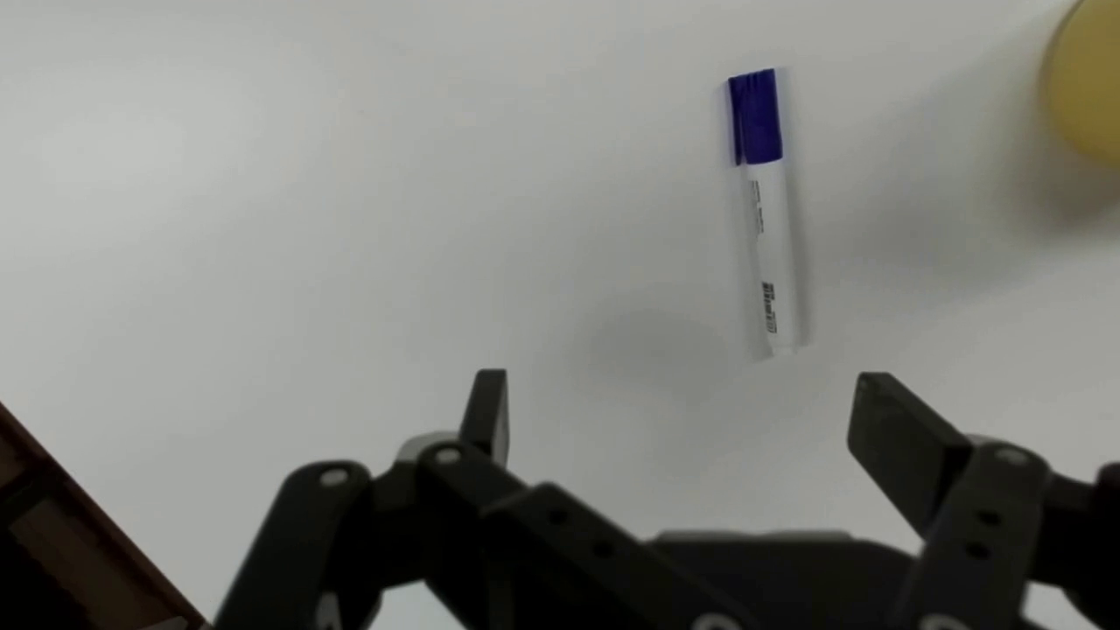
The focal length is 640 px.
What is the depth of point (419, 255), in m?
0.320
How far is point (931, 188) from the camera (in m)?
0.291
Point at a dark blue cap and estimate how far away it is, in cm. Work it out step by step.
Position in the image: (752, 86)
Endpoints: (750, 73), (760, 163)
Size in pixels = √((760 − 750)² + (163 − 73)²) = 91 px
Physical size ≈ 3.7 cm
Depth = focal length × physical size / size in pixels = 640 × 3.7 / 91 = 26.0 cm
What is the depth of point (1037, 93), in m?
0.273
